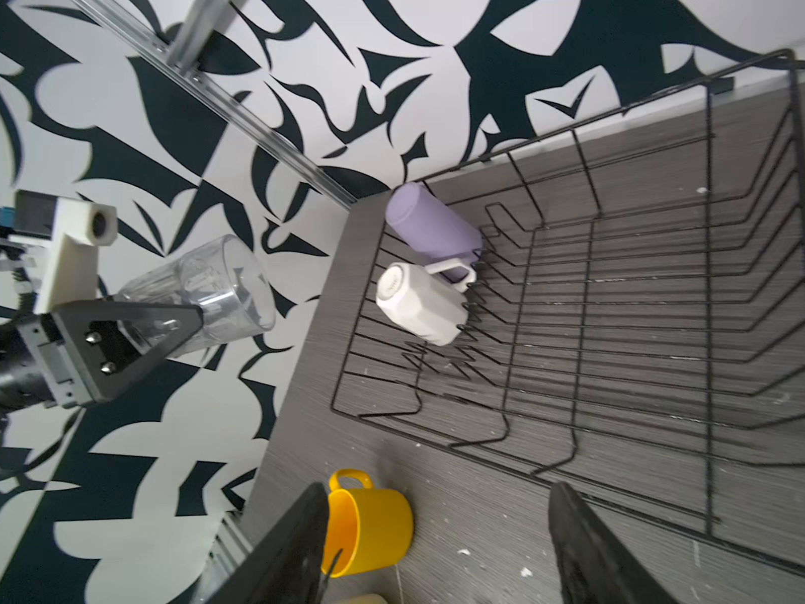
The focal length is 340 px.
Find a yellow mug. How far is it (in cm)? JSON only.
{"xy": [372, 521], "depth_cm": 37.2}
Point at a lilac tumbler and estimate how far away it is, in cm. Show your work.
Position in the image: (426, 223)
Edges: (390, 197), (471, 262)
Size in the image = √((471 − 390)² + (262 − 197)²) = 104 px
True size ≈ 13.3 cm
Depth = focal length × true size ÷ size in the image = 340 × 13.3 ÷ 104 = 43.5 cm
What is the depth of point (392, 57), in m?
0.508
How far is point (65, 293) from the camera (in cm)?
25.2
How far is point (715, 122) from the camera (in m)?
0.384
